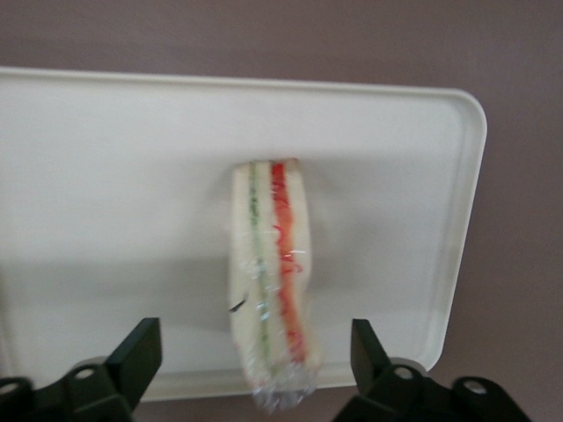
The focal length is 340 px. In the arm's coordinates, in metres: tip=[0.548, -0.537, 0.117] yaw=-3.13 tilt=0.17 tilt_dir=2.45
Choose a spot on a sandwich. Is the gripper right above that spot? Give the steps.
Sandwich: at (268, 281)
Going straight down, the gripper lands at: (252, 274)
Offset right in the image ≈ 0.010 m
Offset up in the image ≈ -0.004 m
Image right, in the arm's axes = (cos(yaw), sin(yaw)) = (cos(-3.13), sin(-3.13)) = (-1.000, -0.012)
Image up, in the arm's axes = (-sin(yaw), cos(yaw)) = (0.012, -1.000)
Move = offset right × image right + offset up × image up = 0.010 × (-1.000, -0.012) + (-0.004) × (0.012, -1.000) = (-0.010, 0.004) m
Target = tip + move = (0.548, -0.537) + (-0.010, 0.004) = (0.538, -0.533) m
Length of the move = √((-0.010)² + 0.004²) = 0.011 m
Lined up (within 0.02 m)? 0.011 < 0.02, so yes
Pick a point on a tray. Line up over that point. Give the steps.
Tray: at (88, 141)
Going straight down, the gripper lands at: (252, 274)
Offset right in the image ≈ -0.107 m
Offset up in the image ≈ 0.082 m
Image right, in the arm's axes = (cos(yaw), sin(yaw)) = (cos(-3.13), sin(-3.13)) = (-1.000, -0.012)
Image up, in the arm's axes = (-sin(yaw), cos(yaw)) = (0.012, -1.000)
Move = offset right × image right + offset up × image up = -0.107 × (-1.000, -0.012) + 0.082 × (0.012, -1.000) = (0.108, -0.081) m
Target = tip + move = (0.548, -0.537) + (0.108, -0.081) = (0.656, -0.618) m
Length of the move = √(0.108² + (-0.081)²) = 0.135 m
Lined up to begin with (within 0.02 m)? 0.135 ≥ 0.02, so no
